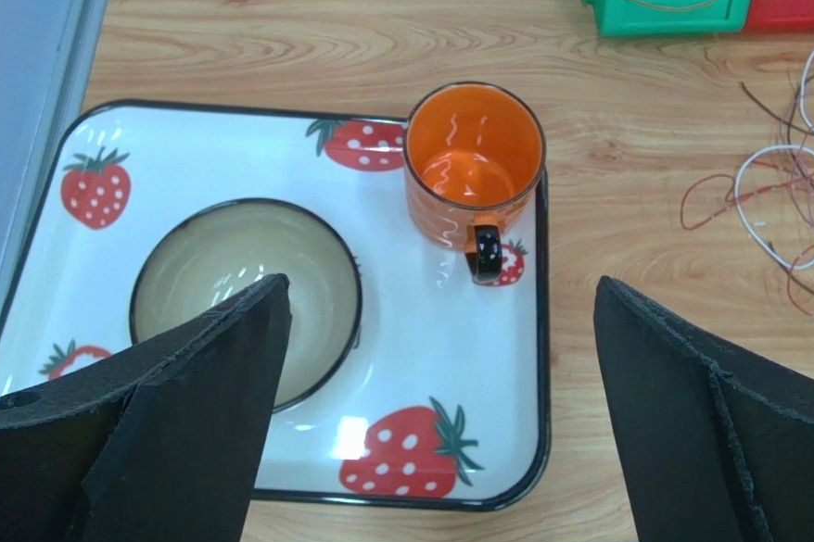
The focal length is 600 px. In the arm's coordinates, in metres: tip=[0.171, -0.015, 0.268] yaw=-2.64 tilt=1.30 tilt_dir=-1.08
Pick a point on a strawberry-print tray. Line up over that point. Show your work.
Strawberry-print tray: pixel (418, 433)
Going straight down, the gripper lands at: (426, 415)
Offset right in the picture ≈ -0.004 m
Offset up in the picture ≈ -0.010 m
Picture right, in the arm's axes = (cos(yaw), sin(yaw)) = (cos(-2.64), sin(-2.64)) = (-0.877, -0.481)
Picture up, in the arm's axes = (-sin(yaw), cos(yaw)) = (0.481, -0.877)
Move = offset right × picture right + offset up × picture up = -0.004 × (-0.877, -0.481) + (-0.010) × (0.481, -0.877) = (-0.001, 0.011) m
Target = tip + move = (0.171, -0.015) + (-0.001, 0.011) = (0.170, -0.004) m
Length of the move = √((-0.001)² + 0.011²) = 0.011 m
Lined up before moving (within 0.02 m)? 0.011 < 0.02, so yes
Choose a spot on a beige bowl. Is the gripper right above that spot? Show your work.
Beige bowl: pixel (257, 238)
Going straight down, the gripper lands at: (426, 415)
Offset right in the picture ≈ -0.108 m
Offset up in the picture ≈ 0.097 m
Picture right, in the arm's axes = (cos(yaw), sin(yaw)) = (cos(-2.64), sin(-2.64)) = (-0.877, -0.481)
Picture up, in the arm's axes = (-sin(yaw), cos(yaw)) = (0.481, -0.877)
Move = offset right × picture right + offset up × picture up = -0.108 × (-0.877, -0.481) + 0.097 × (0.481, -0.877) = (0.141, -0.033) m
Target = tip + move = (0.171, -0.015) + (0.141, -0.033) = (0.312, -0.048) m
Length of the move = √(0.141² + (-0.033)²) = 0.145 m
Lined up (within 0.02 m)? 0.145 ≥ 0.02, so no
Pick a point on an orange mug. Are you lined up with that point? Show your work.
Orange mug: pixel (476, 147)
Going straight down, the gripper lands at: (426, 415)
Offset right in the picture ≈ 0.031 m
Offset up in the picture ≈ 0.188 m
Picture right, in the arm's axes = (cos(yaw), sin(yaw)) = (cos(-2.64), sin(-2.64)) = (-0.877, -0.481)
Picture up, in the arm's axes = (-sin(yaw), cos(yaw)) = (0.481, -0.877)
Move = offset right × picture right + offset up × picture up = 0.031 × (-0.877, -0.481) + 0.188 × (0.481, -0.877) = (0.063, -0.180) m
Target = tip + move = (0.171, -0.015) + (0.063, -0.180) = (0.234, -0.195) m
Length of the move = √(0.063² + (-0.180)²) = 0.191 m
Lined up (within 0.02 m)? 0.191 ≥ 0.02, so no
